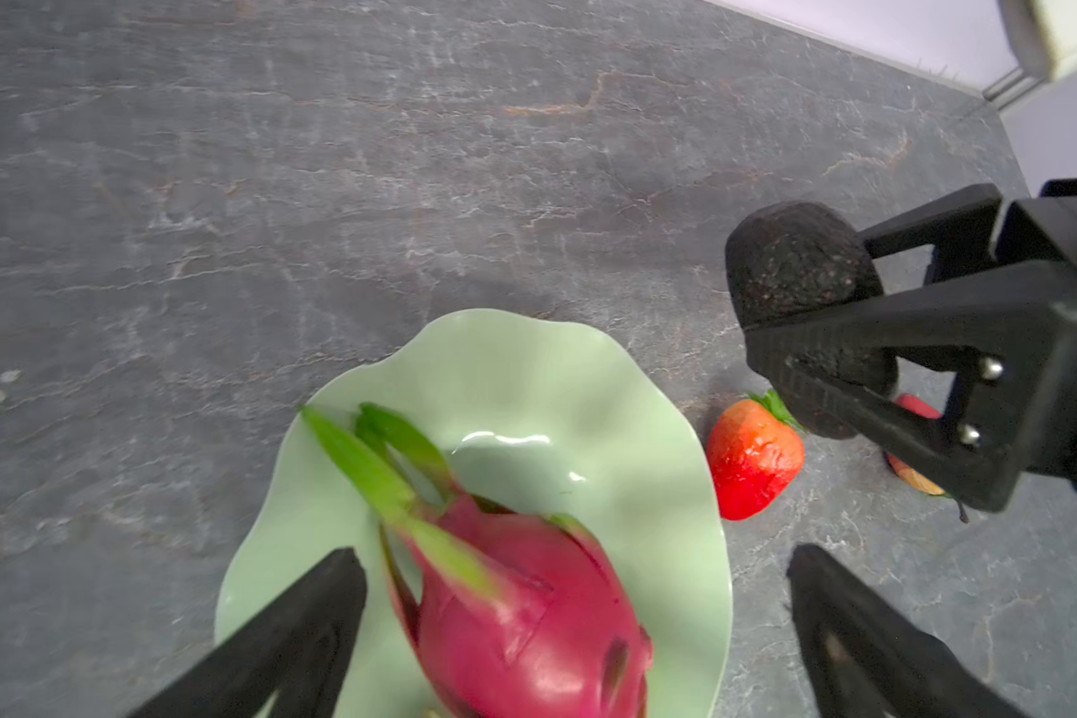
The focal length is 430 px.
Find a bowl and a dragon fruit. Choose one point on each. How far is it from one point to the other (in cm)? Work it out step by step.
Bowl: pixel (560, 430), depth ≈ 26.6 cm
Dragon fruit: pixel (530, 642), depth ≈ 16.1 cm
Gap in the image plane ≈ 5.2 cm
Depth gap = 26.6 - 16.1 = 10.5 cm
Total distance = √(gap in the image plane² + depth gap²) = √(5.2² + 10.5²) = 11.7 cm
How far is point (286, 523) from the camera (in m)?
0.174
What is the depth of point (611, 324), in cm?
31.5
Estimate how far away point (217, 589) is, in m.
0.208
